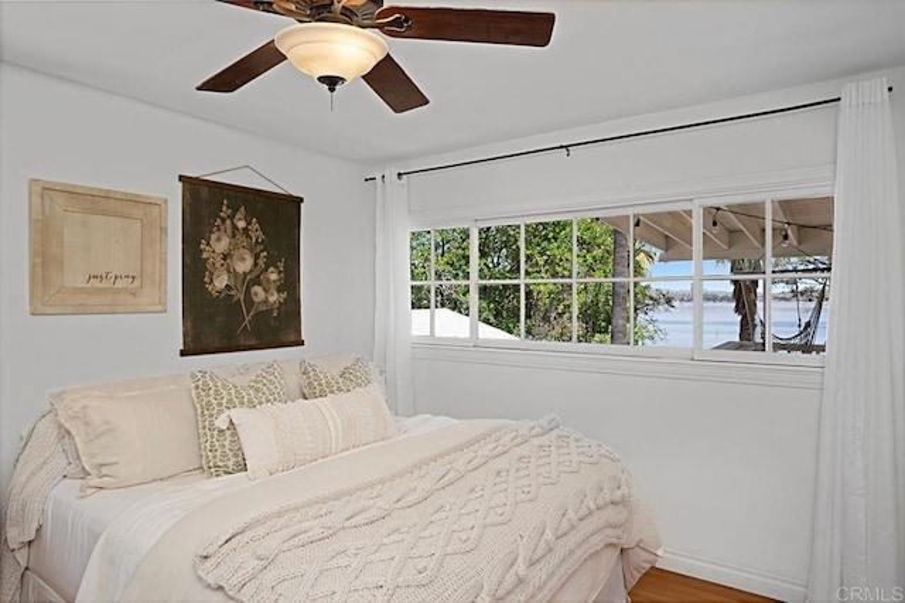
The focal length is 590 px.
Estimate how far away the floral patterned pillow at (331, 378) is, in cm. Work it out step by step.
Edge pixels: (300, 379), (372, 376)
Actual size ≈ 37.8 cm
Apparent size = √((372 − 300)² + (379 − 376)²) = 72 px
Depth = focal length × actual size / apparent size = 590 × 37.8 / 72 = 309.8 cm
